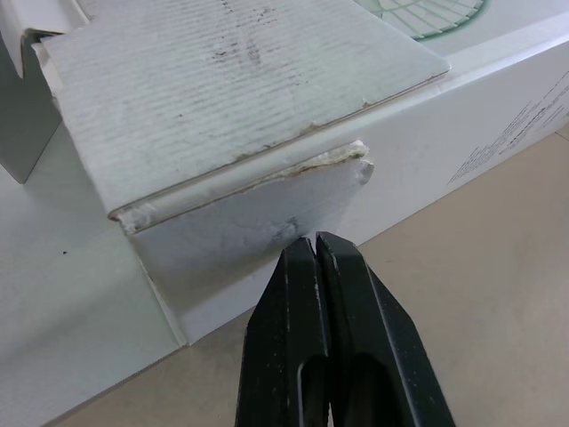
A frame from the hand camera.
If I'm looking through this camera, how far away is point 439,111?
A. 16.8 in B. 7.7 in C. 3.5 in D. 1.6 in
C
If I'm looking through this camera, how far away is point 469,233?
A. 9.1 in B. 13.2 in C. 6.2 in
C
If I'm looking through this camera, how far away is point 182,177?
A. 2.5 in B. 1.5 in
A
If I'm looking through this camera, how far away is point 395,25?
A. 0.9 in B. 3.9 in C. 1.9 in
B
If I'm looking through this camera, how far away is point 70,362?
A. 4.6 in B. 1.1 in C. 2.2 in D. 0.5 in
A
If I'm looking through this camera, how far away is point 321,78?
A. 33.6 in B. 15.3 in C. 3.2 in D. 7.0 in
C
